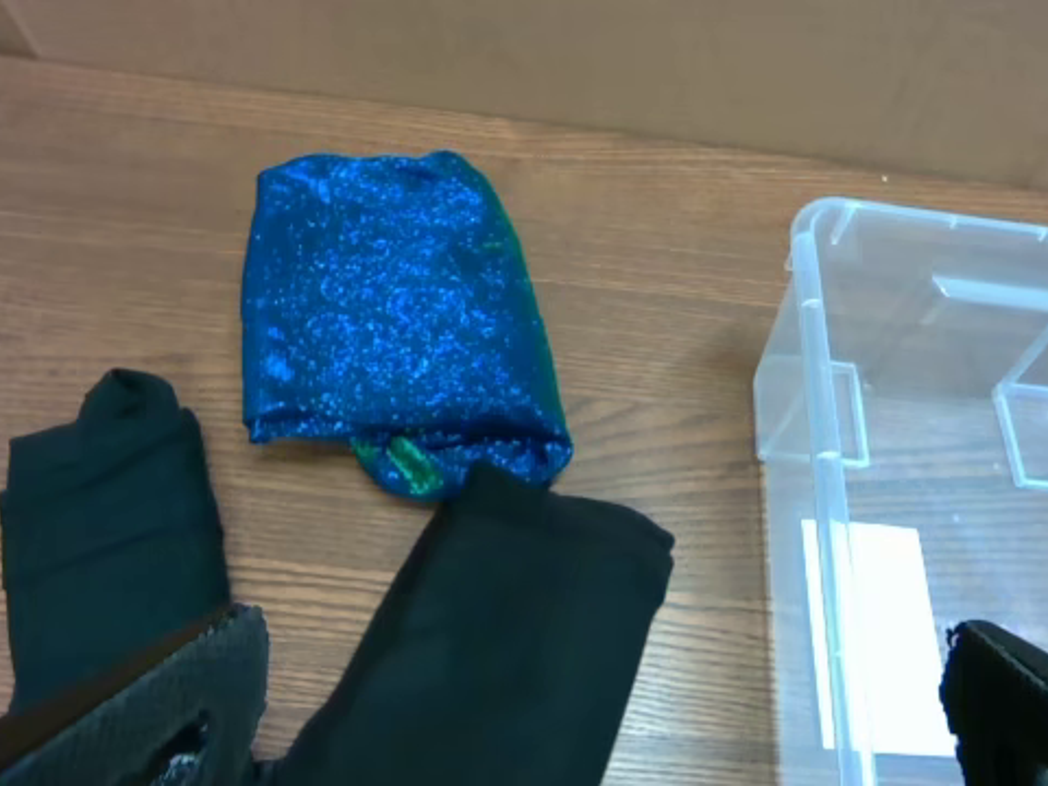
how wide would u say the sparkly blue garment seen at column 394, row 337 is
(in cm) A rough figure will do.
17 centimeters
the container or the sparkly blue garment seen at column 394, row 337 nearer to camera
The sparkly blue garment
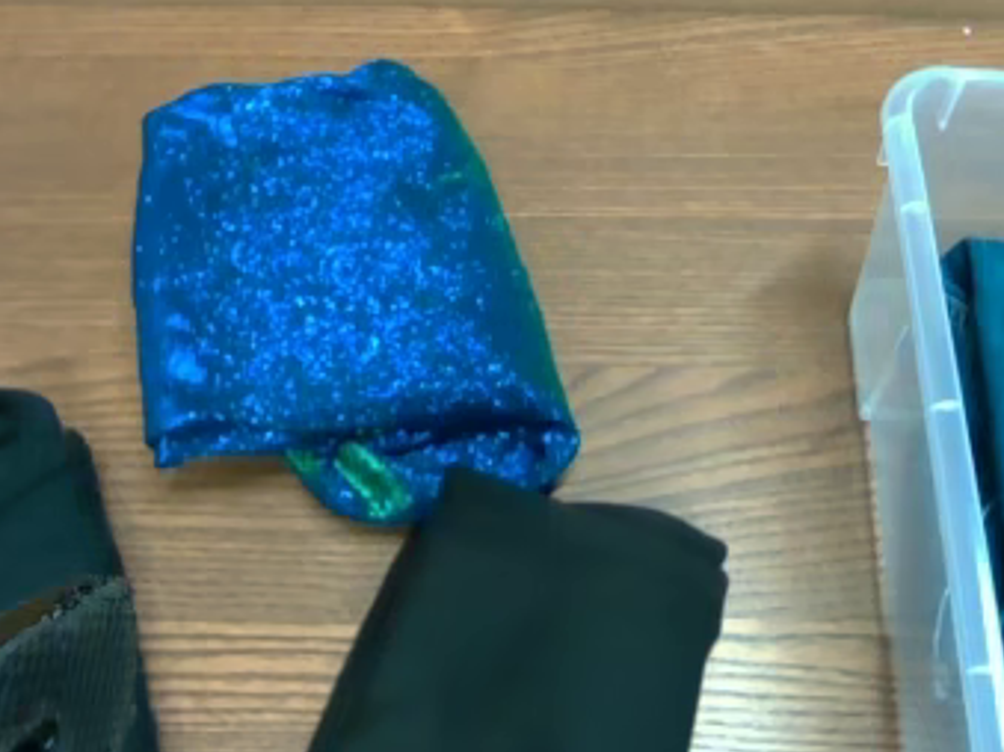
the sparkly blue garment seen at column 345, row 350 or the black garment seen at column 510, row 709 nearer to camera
The black garment
